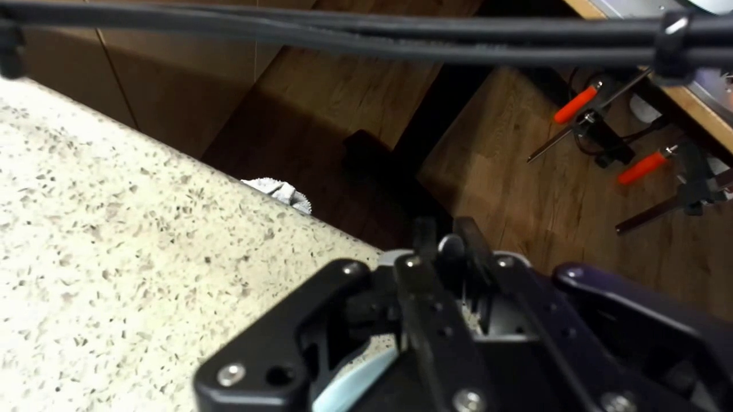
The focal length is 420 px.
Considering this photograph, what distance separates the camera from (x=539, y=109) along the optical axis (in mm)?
1553

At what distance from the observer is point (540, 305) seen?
0.099 meters

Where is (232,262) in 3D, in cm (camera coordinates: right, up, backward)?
(-7.2, -2.9, -22.1)

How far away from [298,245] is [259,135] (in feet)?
3.311

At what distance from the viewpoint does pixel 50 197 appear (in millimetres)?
210

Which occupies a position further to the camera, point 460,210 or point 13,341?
point 460,210

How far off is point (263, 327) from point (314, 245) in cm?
14.0

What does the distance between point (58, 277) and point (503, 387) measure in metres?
0.208

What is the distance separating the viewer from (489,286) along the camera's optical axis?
120 mm

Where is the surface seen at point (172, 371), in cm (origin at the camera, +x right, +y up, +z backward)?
(-9.1, -7.7, -19.5)

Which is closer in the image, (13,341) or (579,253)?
(13,341)

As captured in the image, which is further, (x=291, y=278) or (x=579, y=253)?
(x=579, y=253)

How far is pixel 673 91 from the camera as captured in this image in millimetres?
486

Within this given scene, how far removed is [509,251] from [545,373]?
124.6cm

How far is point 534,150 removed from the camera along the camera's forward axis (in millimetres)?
1461

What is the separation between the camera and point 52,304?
193mm

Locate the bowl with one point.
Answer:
(355, 381)

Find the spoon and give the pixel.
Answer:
[452,248]

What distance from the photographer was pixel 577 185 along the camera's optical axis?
1444 mm
